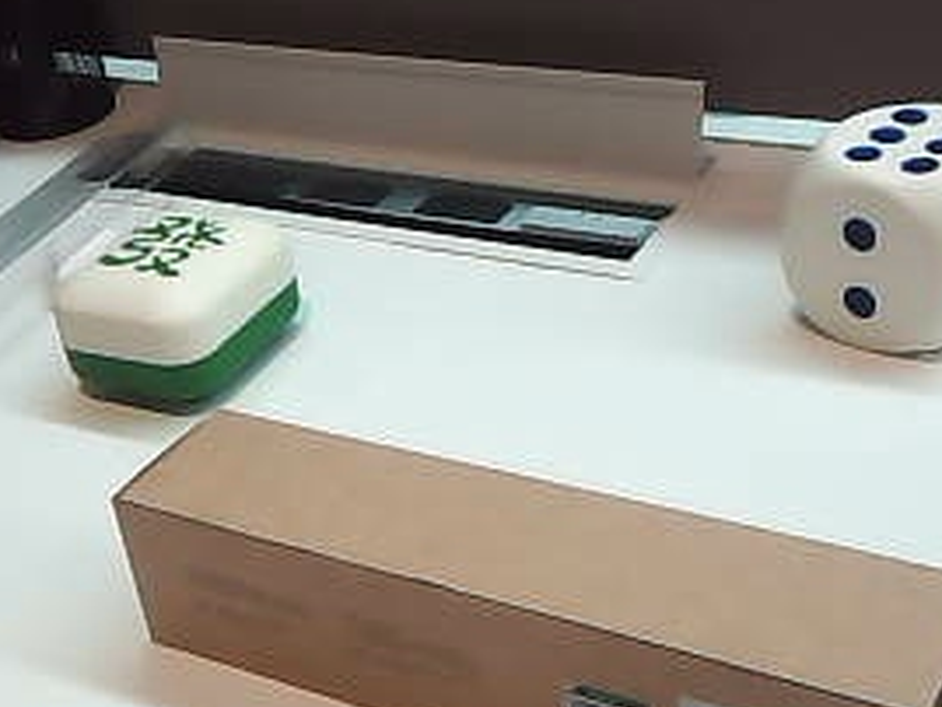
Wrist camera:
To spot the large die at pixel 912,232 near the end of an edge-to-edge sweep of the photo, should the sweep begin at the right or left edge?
left
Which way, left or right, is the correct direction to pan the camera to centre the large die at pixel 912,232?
right
